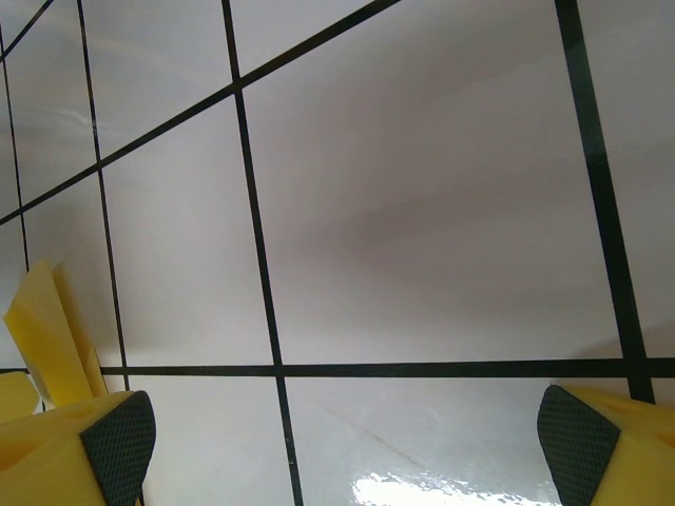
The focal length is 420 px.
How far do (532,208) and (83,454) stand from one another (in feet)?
0.334

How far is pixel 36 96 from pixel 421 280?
10.01 inches

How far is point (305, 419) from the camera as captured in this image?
13.5 centimetres

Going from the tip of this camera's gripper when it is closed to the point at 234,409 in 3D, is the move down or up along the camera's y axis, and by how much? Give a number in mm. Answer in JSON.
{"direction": "down", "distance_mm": 22}

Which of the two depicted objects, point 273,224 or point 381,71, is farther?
point 273,224

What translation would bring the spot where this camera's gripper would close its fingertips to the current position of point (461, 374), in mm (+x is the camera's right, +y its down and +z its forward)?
(30, -5, 12)

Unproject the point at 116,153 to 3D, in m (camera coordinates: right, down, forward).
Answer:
(-0.103, -0.048, 0.192)

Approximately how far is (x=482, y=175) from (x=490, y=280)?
0.026 metres

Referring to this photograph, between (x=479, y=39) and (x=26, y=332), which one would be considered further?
(x=26, y=332)

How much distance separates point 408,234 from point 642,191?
0.170ft

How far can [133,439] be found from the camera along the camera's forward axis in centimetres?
8.6

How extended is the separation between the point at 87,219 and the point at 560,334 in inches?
8.53

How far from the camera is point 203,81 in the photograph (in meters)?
0.156

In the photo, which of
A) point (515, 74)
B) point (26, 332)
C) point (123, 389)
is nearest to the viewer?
point (515, 74)

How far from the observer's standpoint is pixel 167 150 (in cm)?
17.0

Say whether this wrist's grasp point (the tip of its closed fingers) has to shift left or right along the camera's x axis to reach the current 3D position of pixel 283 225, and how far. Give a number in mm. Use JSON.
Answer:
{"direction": "left", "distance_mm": 20}

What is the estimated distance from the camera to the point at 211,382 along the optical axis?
6.33 inches

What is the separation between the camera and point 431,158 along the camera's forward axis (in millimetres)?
108

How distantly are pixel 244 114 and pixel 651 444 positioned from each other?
13.9 cm

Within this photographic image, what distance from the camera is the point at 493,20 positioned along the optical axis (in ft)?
0.320

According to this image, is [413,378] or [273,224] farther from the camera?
[273,224]

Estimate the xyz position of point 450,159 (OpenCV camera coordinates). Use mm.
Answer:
(29, -25, 105)

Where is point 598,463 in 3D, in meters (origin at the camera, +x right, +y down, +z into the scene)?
(0.046, 0.036, 0.073)

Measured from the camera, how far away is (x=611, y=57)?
8.5 cm

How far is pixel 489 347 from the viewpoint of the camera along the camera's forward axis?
3.99 inches

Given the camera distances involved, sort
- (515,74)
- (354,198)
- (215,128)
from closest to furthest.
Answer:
1. (515,74)
2. (354,198)
3. (215,128)

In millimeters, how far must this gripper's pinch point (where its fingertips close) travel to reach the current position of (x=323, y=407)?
40
